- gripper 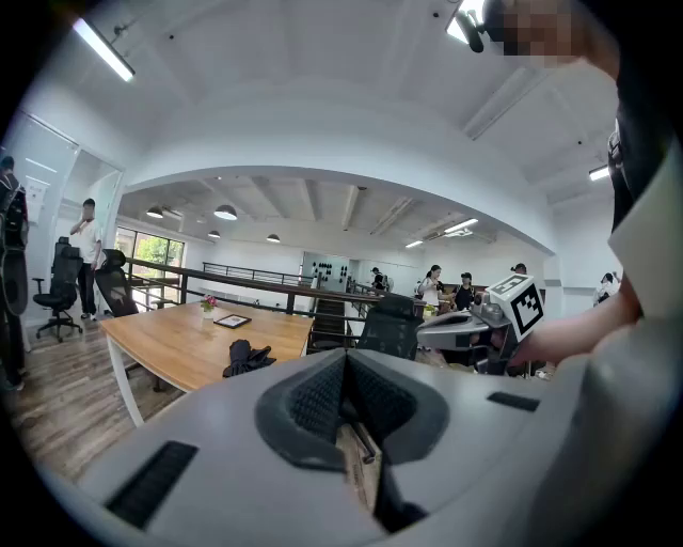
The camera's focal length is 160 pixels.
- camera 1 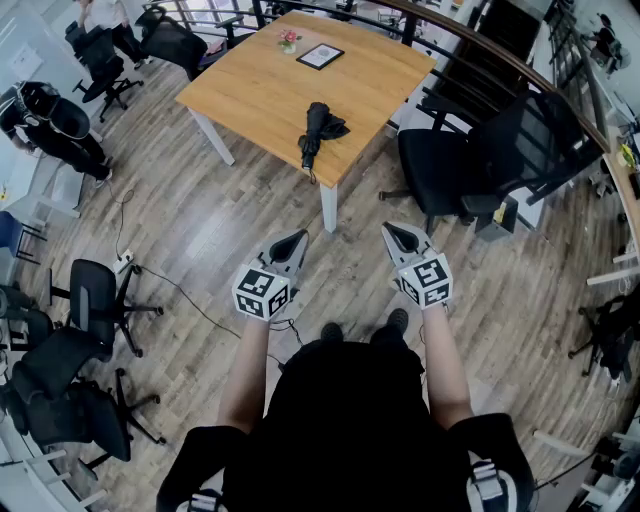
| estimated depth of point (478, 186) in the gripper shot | 1.53 m |
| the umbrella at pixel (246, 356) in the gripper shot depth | 0.47 m |
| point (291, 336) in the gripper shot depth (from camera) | 0.88 m |
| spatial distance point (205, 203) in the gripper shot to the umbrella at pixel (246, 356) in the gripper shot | 6.63 m |
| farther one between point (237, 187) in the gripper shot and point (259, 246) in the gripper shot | Point (259, 246) in the gripper shot |
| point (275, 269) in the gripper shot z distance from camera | 6.05 m |
